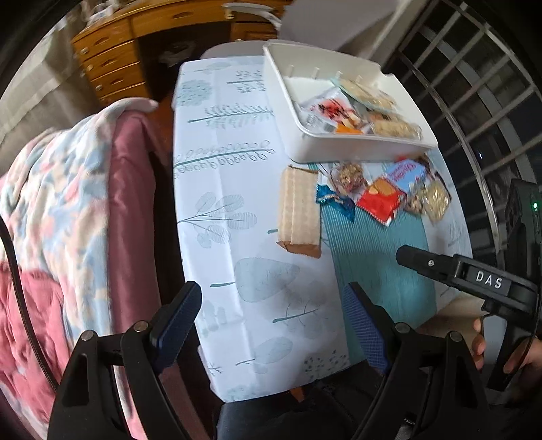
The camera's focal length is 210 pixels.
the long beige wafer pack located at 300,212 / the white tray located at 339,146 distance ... 112 millimeters
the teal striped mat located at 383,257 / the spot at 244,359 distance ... 266 millimeters
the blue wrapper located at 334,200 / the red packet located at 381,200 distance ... 75 millimeters
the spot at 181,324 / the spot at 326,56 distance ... 499 millimeters
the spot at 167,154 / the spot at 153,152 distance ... 58 millimeters
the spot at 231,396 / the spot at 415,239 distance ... 415 millimeters
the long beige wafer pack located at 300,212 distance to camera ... 286 millimeters
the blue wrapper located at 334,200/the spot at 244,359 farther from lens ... the blue wrapper located at 334,200
